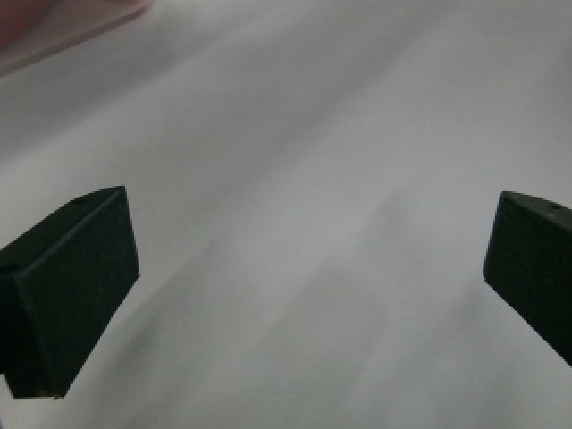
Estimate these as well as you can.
Seen from the camera, the point at (415, 283) lies at a depth of 12.6 cm.
Between the point at (294, 131) and the point at (84, 317), the distance is 10.3 cm.
From the lens, the point at (9, 99) is about 14.7 cm away.
From the viewpoint of this photo, the point at (84, 317) is 7.2 cm away.
The estimated depth of the point at (428, 361) from the camera is 11.5 cm.
The range from the camera to the point at (531, 267) is 8.1 cm.
